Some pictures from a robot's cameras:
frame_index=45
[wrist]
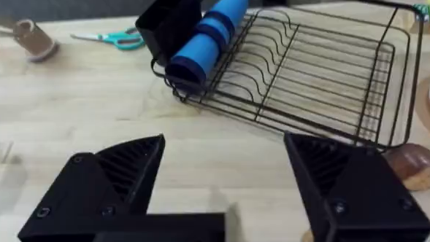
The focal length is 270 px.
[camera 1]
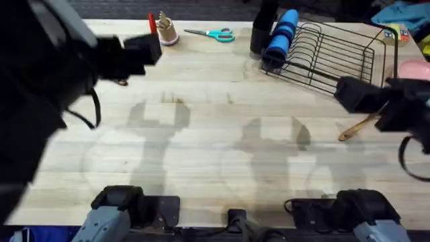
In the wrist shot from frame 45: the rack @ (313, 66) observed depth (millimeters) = 529
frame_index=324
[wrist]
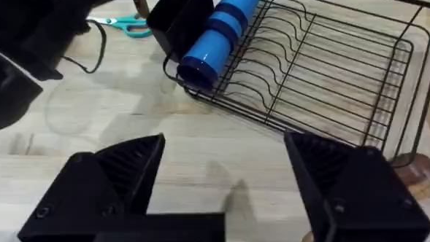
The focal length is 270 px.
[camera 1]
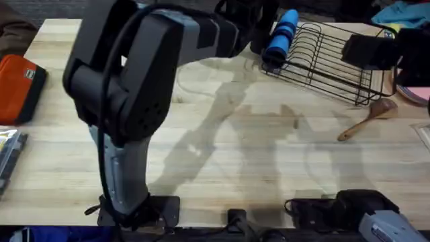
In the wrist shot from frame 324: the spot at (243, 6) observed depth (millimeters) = 499
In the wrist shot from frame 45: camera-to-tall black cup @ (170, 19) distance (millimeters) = 475
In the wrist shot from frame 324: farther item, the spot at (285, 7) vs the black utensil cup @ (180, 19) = spot at (285, 7)
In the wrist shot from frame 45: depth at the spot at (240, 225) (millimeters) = 397
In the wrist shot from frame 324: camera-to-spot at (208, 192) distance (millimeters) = 462
